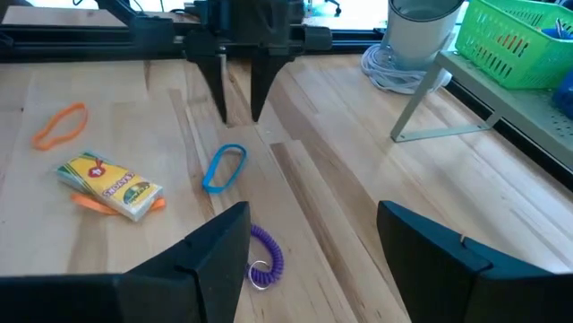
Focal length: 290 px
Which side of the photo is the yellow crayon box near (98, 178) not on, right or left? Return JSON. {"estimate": "right"}
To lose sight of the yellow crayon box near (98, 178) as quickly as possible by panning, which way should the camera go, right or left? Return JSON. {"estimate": "right"}
